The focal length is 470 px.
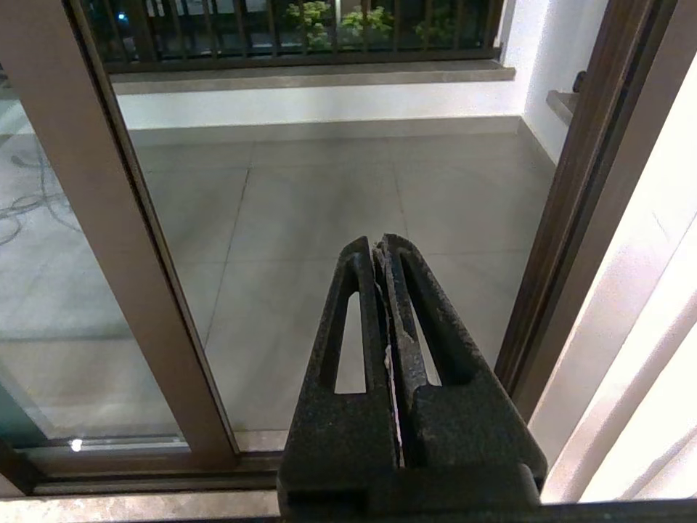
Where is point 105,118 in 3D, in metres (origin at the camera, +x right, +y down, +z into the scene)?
(-0.245, -0.144, 0.465)

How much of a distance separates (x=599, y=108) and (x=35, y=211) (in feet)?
2.142

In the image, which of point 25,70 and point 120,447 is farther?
point 120,447

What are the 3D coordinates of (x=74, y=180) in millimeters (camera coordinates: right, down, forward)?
(-306, -90, 513)

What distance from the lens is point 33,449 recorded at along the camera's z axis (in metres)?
0.940

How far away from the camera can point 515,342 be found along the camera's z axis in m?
0.812

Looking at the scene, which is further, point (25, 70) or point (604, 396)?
point (604, 396)

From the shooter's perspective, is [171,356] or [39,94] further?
[171,356]

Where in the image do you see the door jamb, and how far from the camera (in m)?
(563, 217), 0.610 m

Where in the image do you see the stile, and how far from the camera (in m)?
(91, 217), 0.547 m

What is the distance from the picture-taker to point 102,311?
0.675m

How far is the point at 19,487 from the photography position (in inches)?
36.78

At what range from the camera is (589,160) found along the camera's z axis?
54.3 centimetres

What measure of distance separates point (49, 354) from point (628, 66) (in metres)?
0.897

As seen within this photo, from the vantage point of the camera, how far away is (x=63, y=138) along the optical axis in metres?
0.480

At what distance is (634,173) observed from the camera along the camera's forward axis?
49.2 centimetres

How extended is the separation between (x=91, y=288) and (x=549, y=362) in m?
0.697

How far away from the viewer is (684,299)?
1.621ft

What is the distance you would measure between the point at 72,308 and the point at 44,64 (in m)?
0.370
